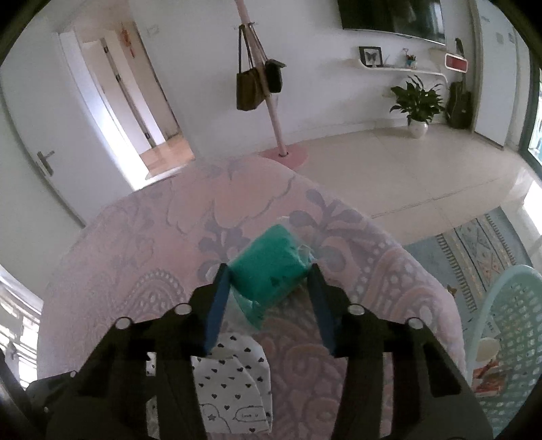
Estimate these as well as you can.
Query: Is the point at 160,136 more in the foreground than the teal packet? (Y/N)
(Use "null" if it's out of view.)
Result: N
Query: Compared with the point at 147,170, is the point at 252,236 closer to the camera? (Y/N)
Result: Y
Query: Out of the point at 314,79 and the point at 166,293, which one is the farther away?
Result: It would be the point at 314,79.
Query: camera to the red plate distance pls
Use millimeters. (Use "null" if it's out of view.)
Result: null
